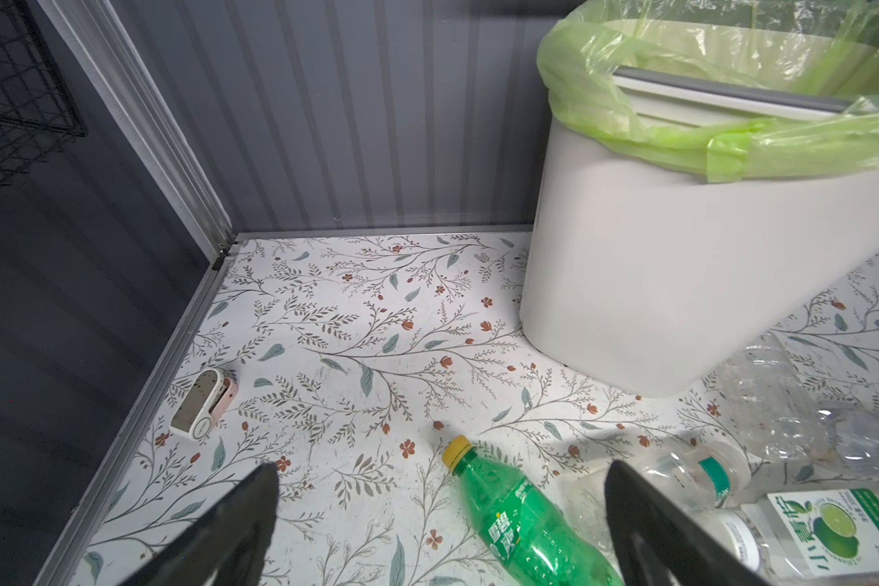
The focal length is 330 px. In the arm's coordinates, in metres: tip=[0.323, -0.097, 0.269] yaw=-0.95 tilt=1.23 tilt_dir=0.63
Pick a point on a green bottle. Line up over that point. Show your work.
Green bottle: at (519, 523)
Where the gripper would land: (440, 580)
Gap right in the image ≈ 0.061 m
Gap up in the image ≈ 0.027 m
Image right, in the arm's axes = (cos(yaw), sin(yaw)) = (cos(-0.95), sin(-0.95)) = (0.582, -0.813)
Image up, in the arm's axes = (-sin(yaw), cos(yaw)) = (0.813, 0.582)
Move = gap right × image right + gap up × image up = 0.061 × (0.582, -0.813) + 0.027 × (0.813, 0.582) = (0.057, -0.034) m
Goal = tip + move = (0.323, -0.097) + (0.057, -0.034) = (0.380, -0.131) m
Distance to move = √(0.057² + (-0.034)²) = 0.066 m
Lined up to begin with (within 0.02 m)? 0.066 ≥ 0.02, so no
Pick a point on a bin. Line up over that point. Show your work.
Bin: at (656, 279)
Where the gripper would land: (440, 580)
Gap right in the image ≈ 0.169 m
Gap up in the image ≈ 0.154 m
Image right, in the arm's axes = (cos(yaw), sin(yaw)) = (cos(-0.95), sin(-0.95)) = (0.582, -0.813)
Image up, in the arm's axes = (-sin(yaw), cos(yaw)) = (0.813, 0.582)
Move = gap right × image right + gap up × image up = 0.169 × (0.582, -0.813) + 0.154 × (0.813, 0.582) = (0.224, -0.048) m
Goal = tip + move = (0.323, -0.097) + (0.224, -0.048) = (0.547, -0.145) m
Distance to move = √(0.224² + (-0.048)²) = 0.229 m
Lined up to begin with (within 0.02 m)? 0.229 ≥ 0.02, so no
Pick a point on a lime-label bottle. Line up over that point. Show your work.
Lime-label bottle: at (828, 533)
Where the gripper would land: (440, 580)
Gap right in the image ≈ 0.314 m
Gap up in the image ≈ 0.021 m
Image right, in the arm's axes = (cos(yaw), sin(yaw)) = (cos(-0.95), sin(-0.95)) = (0.582, -0.813)
Image up, in the arm's axes = (-sin(yaw), cos(yaw)) = (0.813, 0.582)
Move = gap right × image right + gap up × image up = 0.314 × (0.582, -0.813) + 0.021 × (0.813, 0.582) = (0.200, -0.243) m
Goal = tip + move = (0.323, -0.097) + (0.200, -0.243) = (0.523, -0.340) m
Distance to move = √(0.200² + (-0.243)²) = 0.315 m
Lined up to begin with (within 0.02 m)? 0.315 ≥ 0.02, so no
